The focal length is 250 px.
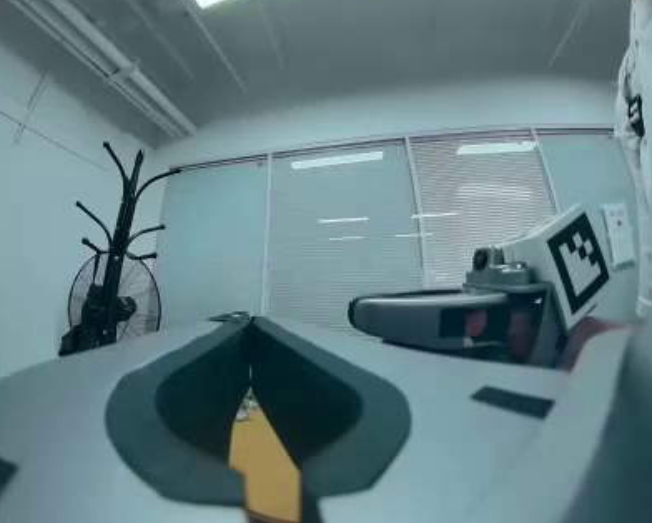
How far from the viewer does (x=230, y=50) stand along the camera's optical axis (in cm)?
184.0

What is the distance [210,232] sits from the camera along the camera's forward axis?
1.901 metres

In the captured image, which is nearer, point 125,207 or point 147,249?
point 125,207

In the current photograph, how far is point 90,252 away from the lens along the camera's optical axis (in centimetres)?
144.9

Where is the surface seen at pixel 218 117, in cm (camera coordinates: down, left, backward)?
(-143.1, 102.5, -205.5)

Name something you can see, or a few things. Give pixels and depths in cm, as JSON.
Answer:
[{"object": "branched pole", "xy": [120, 252], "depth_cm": 62.7}]

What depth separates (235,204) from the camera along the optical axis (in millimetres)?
1913

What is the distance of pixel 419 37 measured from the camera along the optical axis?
191.2 centimetres

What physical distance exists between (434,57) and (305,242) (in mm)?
2099

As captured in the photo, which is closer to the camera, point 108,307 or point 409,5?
point 108,307

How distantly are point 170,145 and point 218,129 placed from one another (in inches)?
23.88

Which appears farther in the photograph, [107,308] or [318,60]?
[318,60]

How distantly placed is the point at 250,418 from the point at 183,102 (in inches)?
116.64

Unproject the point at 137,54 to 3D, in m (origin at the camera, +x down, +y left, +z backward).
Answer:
(-1.903, 1.671, -1.352)

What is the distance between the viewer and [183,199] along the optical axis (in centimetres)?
197.5

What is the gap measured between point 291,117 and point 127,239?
1827 millimetres

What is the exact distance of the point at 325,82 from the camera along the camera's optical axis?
1969 mm

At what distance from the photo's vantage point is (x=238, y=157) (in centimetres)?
195.0
